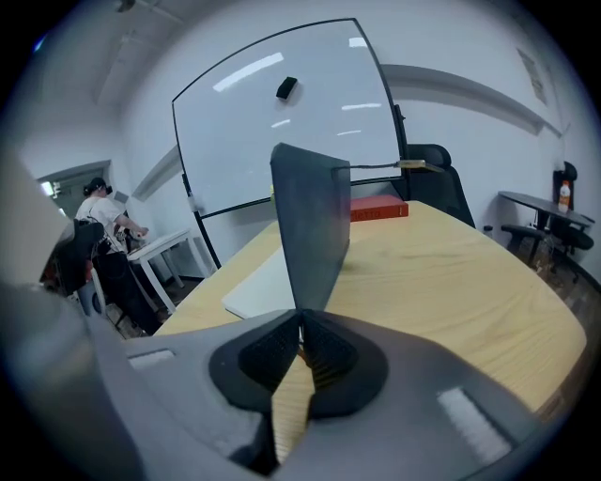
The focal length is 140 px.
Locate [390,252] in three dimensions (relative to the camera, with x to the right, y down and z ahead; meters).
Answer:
(0.159, 0.019, 0.225)

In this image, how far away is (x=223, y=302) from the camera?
0.188 m

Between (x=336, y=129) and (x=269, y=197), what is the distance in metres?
0.444

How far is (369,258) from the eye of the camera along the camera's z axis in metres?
0.226

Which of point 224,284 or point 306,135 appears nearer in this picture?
point 224,284

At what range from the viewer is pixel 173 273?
1568mm

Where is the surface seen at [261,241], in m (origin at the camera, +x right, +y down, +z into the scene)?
(-0.118, 0.002, 0.431)

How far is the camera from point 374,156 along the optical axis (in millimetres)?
518

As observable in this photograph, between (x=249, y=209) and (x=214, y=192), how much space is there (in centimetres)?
34.7

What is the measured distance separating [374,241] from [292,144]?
560 mm

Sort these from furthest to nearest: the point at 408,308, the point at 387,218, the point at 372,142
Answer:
the point at 372,142 → the point at 387,218 → the point at 408,308

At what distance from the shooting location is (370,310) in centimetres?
14.0

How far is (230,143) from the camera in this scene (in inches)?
24.08

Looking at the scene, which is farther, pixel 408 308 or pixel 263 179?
pixel 263 179

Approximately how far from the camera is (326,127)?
0.509 metres

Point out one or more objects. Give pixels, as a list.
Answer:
- raised notebook cover [310, 226]

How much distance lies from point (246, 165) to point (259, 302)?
0.697 meters

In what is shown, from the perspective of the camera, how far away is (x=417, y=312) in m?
0.117
